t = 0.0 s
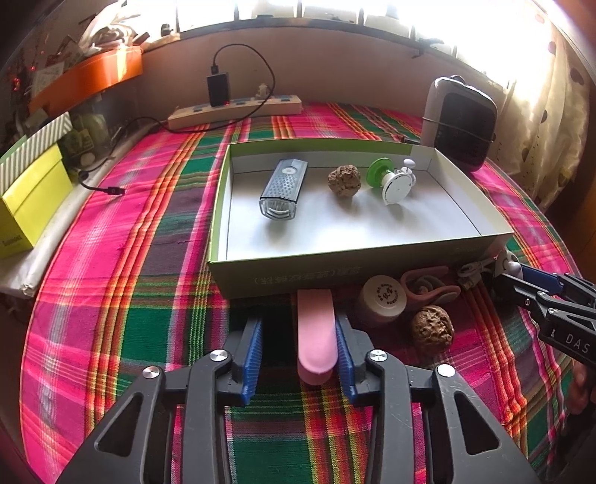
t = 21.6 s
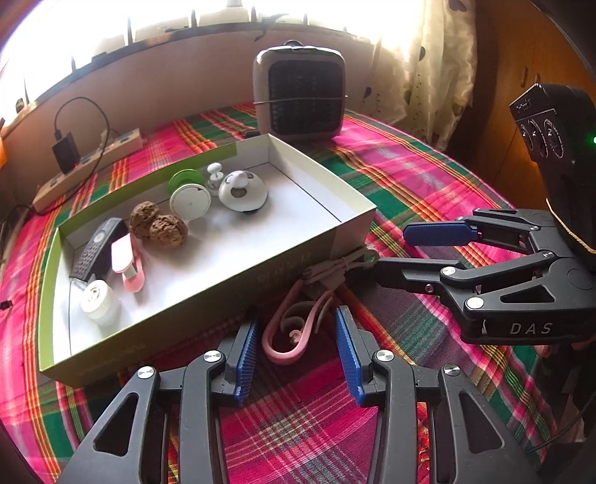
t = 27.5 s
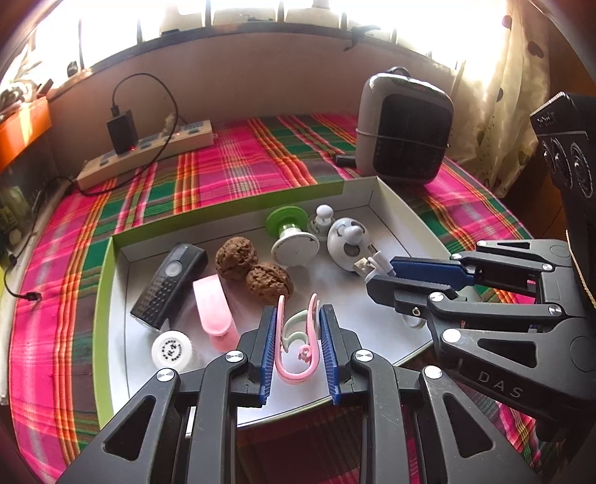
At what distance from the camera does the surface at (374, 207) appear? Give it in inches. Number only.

8.3

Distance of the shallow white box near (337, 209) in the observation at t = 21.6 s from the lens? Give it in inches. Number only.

6.9

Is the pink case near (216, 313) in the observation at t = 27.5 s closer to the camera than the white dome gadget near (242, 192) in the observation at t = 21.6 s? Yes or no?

Yes

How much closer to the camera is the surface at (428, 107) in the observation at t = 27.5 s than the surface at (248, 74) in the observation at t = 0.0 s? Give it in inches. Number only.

8.0

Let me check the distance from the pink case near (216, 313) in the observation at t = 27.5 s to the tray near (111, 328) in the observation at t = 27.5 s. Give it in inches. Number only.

3.1

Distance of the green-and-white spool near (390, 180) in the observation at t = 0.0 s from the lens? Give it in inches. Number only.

6.7

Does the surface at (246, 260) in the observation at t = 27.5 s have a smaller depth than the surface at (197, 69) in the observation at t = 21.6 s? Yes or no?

Yes

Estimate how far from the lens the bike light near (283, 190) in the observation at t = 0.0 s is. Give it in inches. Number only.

6.4

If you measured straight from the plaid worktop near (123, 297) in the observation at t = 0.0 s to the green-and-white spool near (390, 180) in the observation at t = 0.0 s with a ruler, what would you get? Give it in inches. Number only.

8.9

